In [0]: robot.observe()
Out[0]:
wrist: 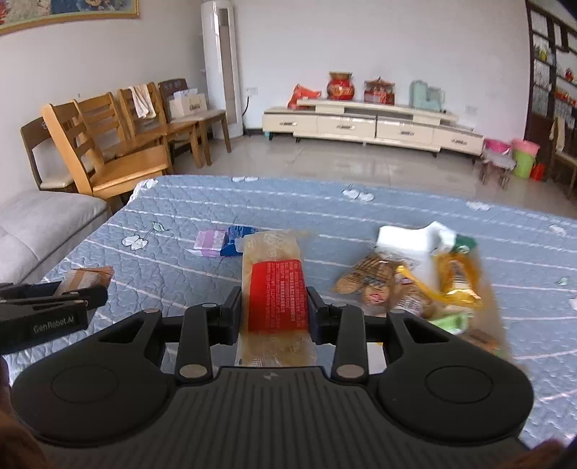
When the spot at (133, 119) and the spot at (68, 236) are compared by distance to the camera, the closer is the spot at (68, 236).
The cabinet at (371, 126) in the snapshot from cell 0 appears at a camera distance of 7.2 ft.
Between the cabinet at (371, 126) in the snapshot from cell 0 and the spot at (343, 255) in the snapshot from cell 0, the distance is 7.1 ft.
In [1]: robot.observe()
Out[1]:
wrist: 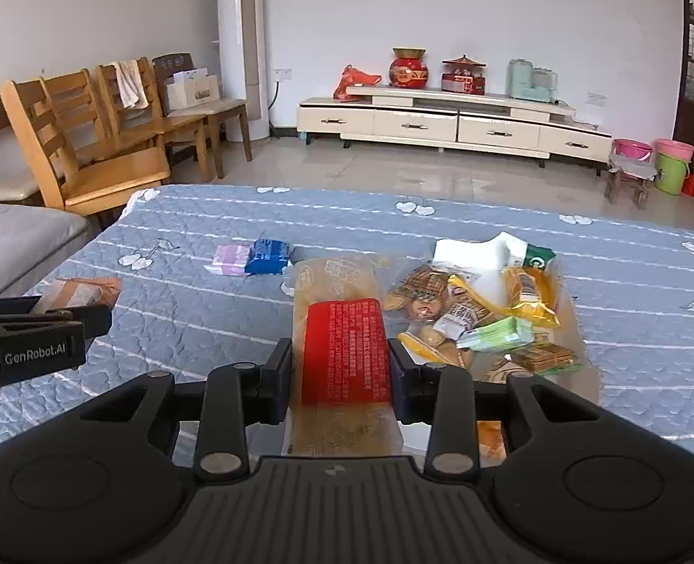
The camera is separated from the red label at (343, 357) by 0.4 ft.
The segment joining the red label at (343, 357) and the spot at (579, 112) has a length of 9.4 ft.
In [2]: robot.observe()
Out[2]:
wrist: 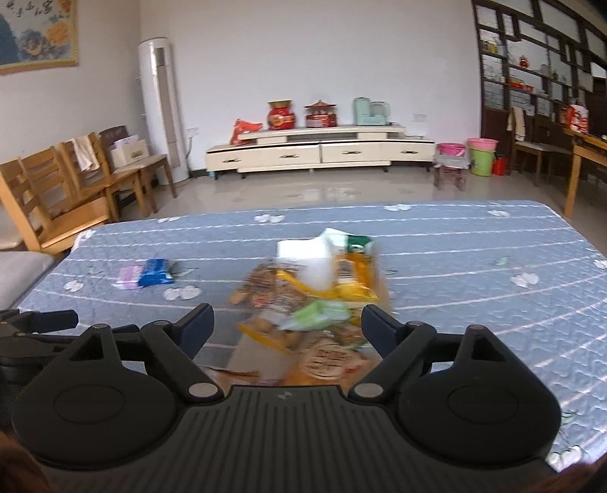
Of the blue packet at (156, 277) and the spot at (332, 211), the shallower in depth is the blue packet at (156, 277).
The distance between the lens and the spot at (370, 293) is 1.0 ft.
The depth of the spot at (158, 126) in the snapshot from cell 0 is 6.3 ft.
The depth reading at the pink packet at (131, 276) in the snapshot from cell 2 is 1.3 ft.
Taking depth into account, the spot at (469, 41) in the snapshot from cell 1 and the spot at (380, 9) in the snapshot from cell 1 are 2.1 ft apart.
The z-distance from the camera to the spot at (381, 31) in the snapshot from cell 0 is 6.0 ft.
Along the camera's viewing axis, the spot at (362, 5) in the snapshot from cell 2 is 6.1 ft out.
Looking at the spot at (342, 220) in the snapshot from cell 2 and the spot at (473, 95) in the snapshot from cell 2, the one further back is the spot at (473, 95) in the snapshot from cell 2.
